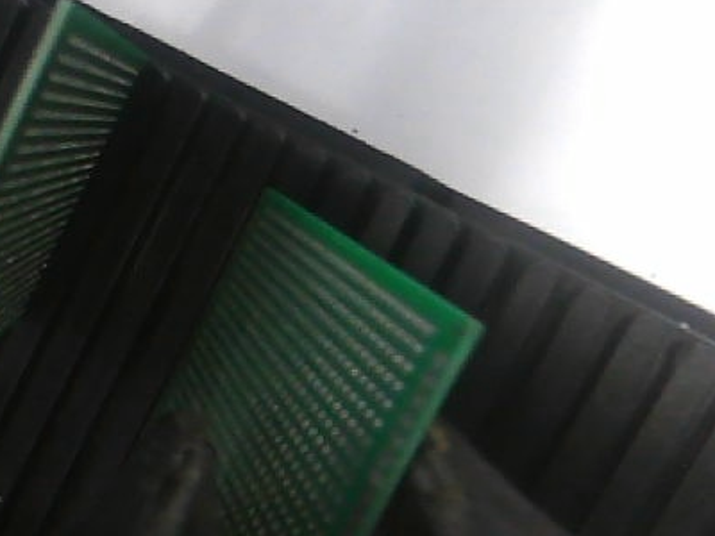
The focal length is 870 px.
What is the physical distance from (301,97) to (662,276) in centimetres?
8.8

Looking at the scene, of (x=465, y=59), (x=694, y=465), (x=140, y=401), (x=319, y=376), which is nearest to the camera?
(x=319, y=376)

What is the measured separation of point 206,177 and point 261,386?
56 millimetres

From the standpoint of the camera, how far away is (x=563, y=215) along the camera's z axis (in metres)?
0.191

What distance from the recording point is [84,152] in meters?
0.161

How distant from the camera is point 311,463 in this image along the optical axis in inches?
4.31

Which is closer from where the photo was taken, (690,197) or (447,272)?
(447,272)

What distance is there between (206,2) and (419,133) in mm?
63

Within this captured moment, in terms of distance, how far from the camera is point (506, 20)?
0.199 m

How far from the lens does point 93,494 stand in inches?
6.80

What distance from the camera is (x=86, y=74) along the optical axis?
12.8 centimetres

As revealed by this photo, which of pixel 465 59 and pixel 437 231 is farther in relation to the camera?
pixel 465 59

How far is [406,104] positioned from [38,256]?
0.288 ft

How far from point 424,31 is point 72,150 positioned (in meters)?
0.090

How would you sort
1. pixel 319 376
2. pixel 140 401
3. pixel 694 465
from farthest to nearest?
pixel 140 401
pixel 694 465
pixel 319 376

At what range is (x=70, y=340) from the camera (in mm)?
176

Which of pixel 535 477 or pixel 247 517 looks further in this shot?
pixel 535 477

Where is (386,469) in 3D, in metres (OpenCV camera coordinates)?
(0.003, 0.022, 0.098)

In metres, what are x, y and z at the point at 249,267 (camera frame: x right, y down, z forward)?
(-0.020, 0.000, 0.161)

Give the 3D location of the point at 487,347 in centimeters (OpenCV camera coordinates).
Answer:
(2.3, 1.4, 15.8)

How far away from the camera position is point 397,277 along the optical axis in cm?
11.3

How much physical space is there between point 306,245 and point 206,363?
0.111 feet

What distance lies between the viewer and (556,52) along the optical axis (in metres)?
0.196
